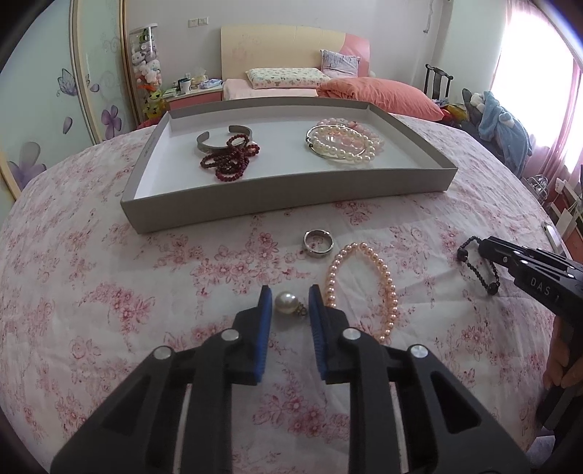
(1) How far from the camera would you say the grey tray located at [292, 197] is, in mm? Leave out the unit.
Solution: 167
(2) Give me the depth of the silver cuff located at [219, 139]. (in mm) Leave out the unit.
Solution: 248
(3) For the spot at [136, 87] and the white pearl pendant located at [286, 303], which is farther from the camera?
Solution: spot at [136, 87]
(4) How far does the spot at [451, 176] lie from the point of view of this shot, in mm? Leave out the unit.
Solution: 198
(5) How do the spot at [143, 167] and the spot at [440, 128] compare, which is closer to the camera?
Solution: spot at [143, 167]
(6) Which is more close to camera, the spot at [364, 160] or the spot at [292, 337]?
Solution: spot at [292, 337]
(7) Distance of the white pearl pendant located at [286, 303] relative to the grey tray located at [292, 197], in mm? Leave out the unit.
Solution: 81
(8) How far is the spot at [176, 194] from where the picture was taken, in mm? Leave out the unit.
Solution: 133
